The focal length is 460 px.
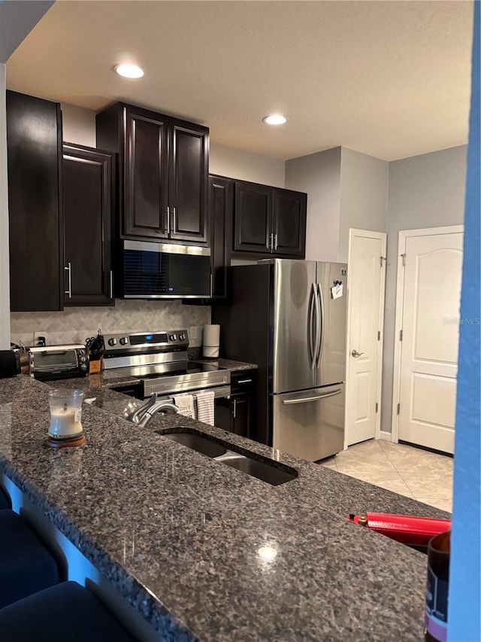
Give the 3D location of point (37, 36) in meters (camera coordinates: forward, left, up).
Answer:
(2.32, 1.02, 1.42)

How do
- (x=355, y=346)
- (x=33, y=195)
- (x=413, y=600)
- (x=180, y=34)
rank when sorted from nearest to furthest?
(x=413, y=600), (x=180, y=34), (x=33, y=195), (x=355, y=346)

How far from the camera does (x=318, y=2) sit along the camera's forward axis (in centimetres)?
203

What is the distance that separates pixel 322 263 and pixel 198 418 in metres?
1.62

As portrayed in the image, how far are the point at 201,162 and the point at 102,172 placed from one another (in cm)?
81

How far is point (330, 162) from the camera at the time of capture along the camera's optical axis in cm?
420

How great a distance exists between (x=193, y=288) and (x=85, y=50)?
169 cm

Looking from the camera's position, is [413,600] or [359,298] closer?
[413,600]

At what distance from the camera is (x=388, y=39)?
2326 mm

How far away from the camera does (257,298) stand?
3.67 metres

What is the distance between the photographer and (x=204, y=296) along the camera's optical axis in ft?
11.9

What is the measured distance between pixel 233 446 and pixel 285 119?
8.75 ft

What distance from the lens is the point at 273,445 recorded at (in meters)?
3.66

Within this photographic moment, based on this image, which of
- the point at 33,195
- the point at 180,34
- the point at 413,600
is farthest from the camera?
the point at 33,195

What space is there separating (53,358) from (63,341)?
447 millimetres

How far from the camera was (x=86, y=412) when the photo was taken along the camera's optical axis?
5.05 ft

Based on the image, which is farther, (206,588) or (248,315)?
(248,315)

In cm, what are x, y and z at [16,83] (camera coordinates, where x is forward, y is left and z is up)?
(291, 140, 149)

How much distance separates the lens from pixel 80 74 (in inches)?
107

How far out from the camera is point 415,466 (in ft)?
13.1

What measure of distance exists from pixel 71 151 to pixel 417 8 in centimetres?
206

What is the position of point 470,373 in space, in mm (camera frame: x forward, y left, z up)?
(376, -186, -43)
